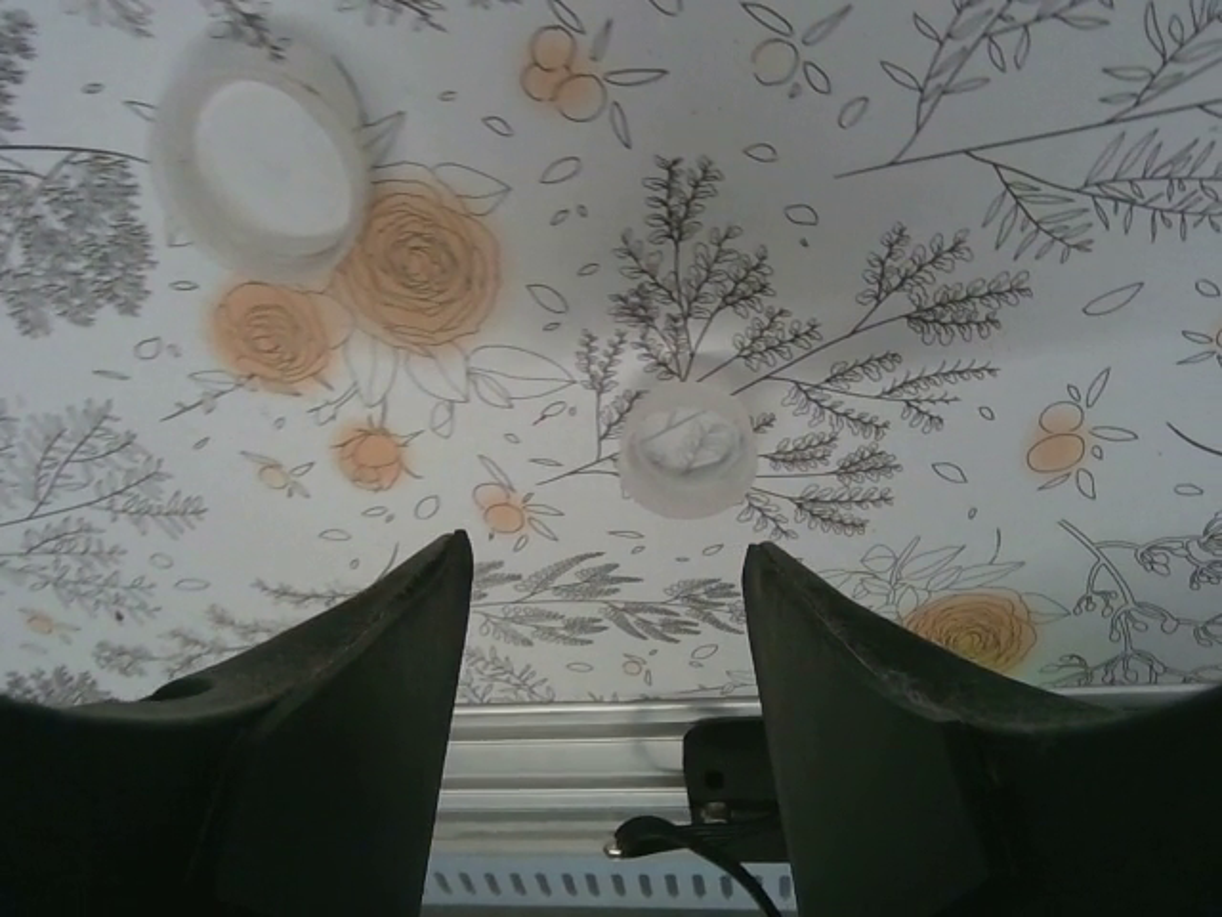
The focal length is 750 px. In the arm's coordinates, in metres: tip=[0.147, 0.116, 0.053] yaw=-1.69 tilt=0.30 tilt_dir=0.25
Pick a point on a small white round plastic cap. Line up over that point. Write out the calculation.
Small white round plastic cap: pixel (690, 457)
Where the gripper would land: (628, 433)
Offset right in the picture ≈ 0.016 m
Offset up in the picture ≈ -0.006 m
Picture right, in the arm's axes = (cos(yaw), sin(yaw)) = (cos(-1.69), sin(-1.69)) = (-0.119, -0.993)
Picture up, in the arm's axes = (-sin(yaw), cos(yaw)) = (0.993, -0.119)
Move = offset right · picture right + offset up · picture up = 0.016 · (-0.119, -0.993) + (-0.006) · (0.993, -0.119) = (-0.008, -0.015) m
New position = tip + move = (0.147, 0.116) + (-0.008, -0.015) = (0.139, 0.101) m
Length of the move = √((-0.008)² + (-0.015)²) = 0.017 m
Already lined up (within 0.02 m)? 0.017 < 0.02, so yes
